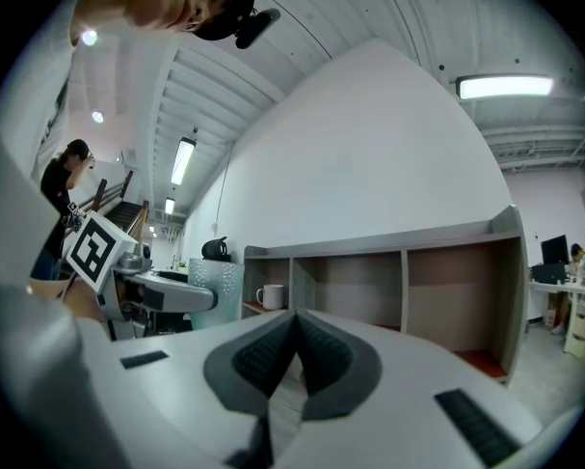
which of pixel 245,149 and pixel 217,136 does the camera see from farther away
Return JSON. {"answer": "pixel 217,136"}
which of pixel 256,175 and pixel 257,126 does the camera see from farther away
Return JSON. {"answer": "pixel 257,126"}
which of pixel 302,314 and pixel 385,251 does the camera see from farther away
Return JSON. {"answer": "pixel 385,251"}
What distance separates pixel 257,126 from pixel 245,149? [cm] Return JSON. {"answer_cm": 27.5}
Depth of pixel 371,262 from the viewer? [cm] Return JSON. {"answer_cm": 40.0}
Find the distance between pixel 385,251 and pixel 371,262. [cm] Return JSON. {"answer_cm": 14.6}
